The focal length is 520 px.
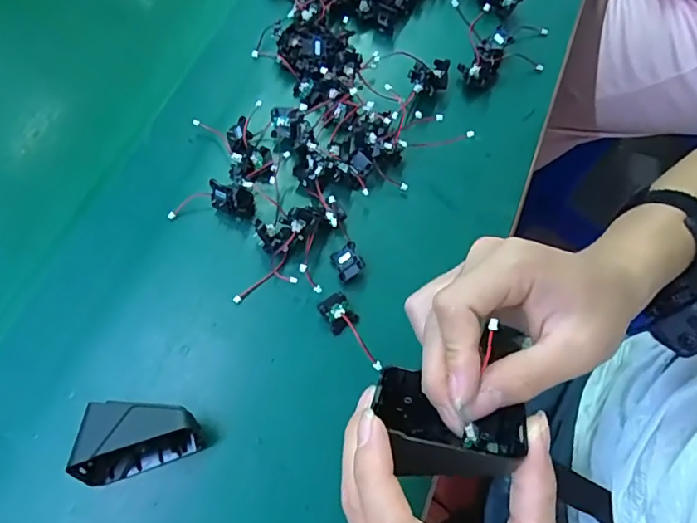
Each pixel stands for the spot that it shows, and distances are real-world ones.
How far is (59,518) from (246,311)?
16.2 centimetres

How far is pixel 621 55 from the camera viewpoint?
0.608 meters

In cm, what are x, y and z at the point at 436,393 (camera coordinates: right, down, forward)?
(4.1, 6.1, 23.9)

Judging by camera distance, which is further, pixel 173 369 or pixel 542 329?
pixel 173 369

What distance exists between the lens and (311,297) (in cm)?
35.7

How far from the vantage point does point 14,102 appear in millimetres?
855

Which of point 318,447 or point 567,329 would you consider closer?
point 567,329

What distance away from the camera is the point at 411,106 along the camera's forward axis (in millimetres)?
437

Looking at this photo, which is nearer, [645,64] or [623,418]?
[623,418]

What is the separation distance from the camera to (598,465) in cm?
39.8

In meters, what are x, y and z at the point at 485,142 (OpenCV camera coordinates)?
(0.112, -0.097, 0.420)

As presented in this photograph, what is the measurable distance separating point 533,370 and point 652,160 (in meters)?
1.069

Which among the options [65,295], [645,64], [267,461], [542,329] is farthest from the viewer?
[645,64]

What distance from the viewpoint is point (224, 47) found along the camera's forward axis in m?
0.457

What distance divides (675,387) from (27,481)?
448 millimetres

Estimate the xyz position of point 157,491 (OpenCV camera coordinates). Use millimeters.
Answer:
(-115, 139, 310)

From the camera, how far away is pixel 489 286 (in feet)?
0.760

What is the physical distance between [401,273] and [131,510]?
231mm

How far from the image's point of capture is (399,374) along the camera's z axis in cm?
25.8

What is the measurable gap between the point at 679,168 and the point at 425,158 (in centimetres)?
18.5

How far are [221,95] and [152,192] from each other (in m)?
0.100

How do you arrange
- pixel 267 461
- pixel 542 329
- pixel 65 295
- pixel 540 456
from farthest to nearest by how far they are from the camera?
1. pixel 65 295
2. pixel 267 461
3. pixel 542 329
4. pixel 540 456

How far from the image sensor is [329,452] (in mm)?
330
